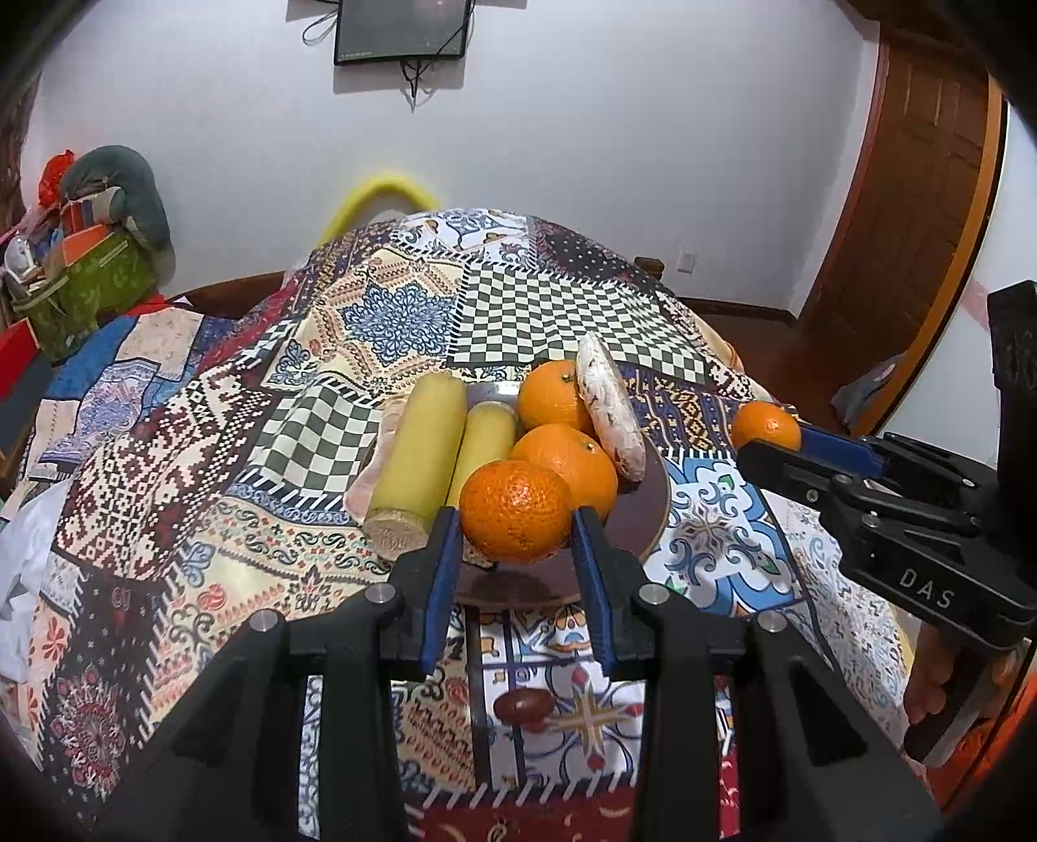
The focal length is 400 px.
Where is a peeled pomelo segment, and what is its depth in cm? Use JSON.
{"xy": [599, 381], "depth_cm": 22.5}
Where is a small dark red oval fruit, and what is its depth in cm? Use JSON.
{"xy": [524, 706], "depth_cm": 14.4}
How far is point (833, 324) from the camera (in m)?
1.542
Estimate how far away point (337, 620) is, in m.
0.067
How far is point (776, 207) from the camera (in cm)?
139.1
